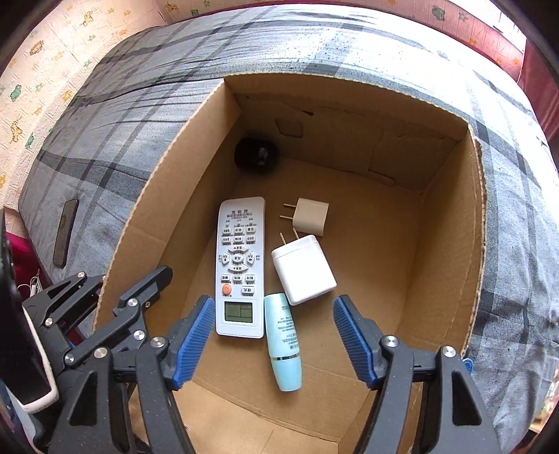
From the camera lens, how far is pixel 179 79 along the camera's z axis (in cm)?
36.2

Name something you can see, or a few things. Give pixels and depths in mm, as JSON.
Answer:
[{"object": "white remote", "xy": [240, 265], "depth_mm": 196}, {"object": "light blue tube", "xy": [282, 341], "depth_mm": 165}, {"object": "cardboard box", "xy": [167, 195], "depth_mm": 147}, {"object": "small beige plug", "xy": [310, 217], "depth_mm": 190}, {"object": "large white charger", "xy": [303, 269], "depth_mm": 176}]

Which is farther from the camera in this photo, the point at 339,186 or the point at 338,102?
the point at 339,186

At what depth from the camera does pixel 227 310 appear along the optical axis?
0.19 meters

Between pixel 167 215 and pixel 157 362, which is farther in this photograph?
pixel 167 215

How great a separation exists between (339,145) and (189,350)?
0.21 m

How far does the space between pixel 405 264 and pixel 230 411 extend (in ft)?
0.77

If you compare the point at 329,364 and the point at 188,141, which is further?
the point at 329,364

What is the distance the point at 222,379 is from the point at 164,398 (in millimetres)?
170

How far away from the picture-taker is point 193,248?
205mm

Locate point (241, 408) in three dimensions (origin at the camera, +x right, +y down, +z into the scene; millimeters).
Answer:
(-35, 173, 174)

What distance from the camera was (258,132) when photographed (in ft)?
0.71

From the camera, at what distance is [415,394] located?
86 millimetres

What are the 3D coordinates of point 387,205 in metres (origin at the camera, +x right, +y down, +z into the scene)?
(0.117, -0.039, 0.202)

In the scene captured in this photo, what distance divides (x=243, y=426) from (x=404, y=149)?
30.9cm

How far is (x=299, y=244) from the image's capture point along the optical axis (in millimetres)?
182

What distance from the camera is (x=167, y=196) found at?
0.15 meters

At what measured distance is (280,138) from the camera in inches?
8.51
